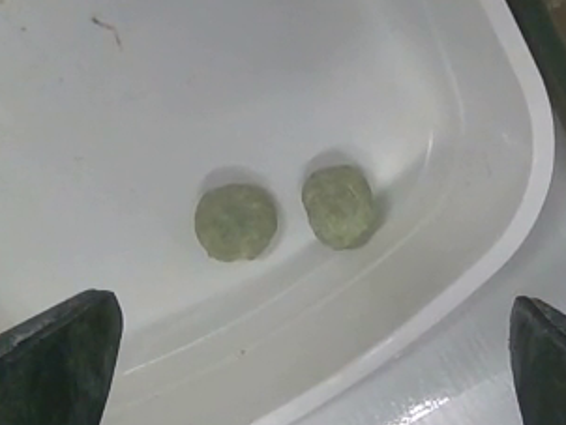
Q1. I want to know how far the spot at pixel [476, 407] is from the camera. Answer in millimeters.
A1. 352 millimeters

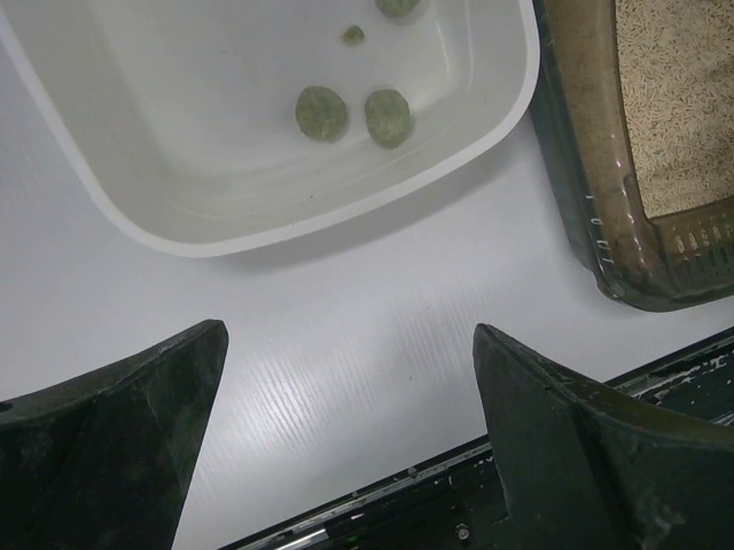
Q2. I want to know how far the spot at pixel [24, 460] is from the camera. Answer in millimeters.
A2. 63 millimeters

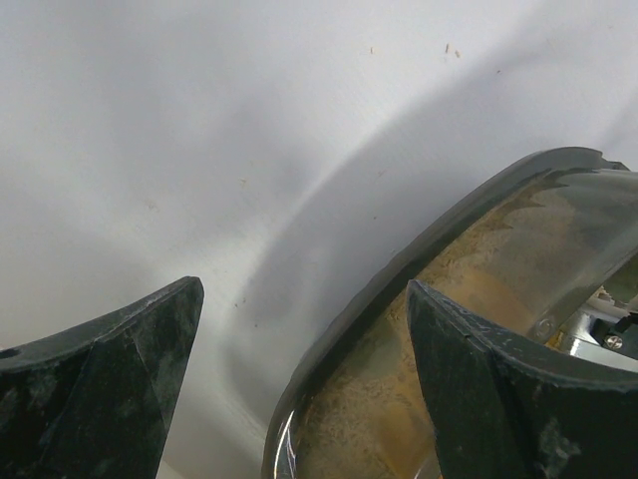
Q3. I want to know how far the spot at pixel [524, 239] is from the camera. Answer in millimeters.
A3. 172 millimeters

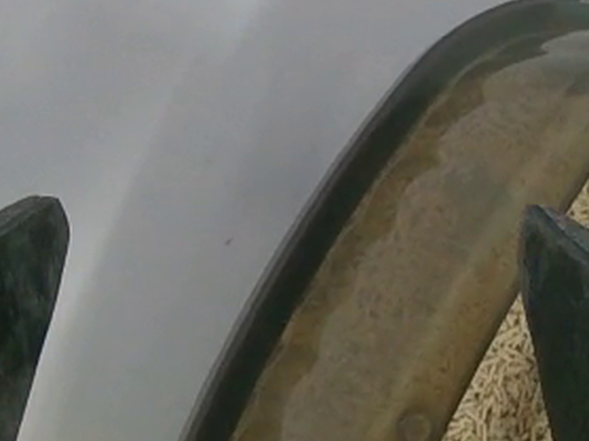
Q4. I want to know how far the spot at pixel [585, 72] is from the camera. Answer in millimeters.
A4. 168 millimeters

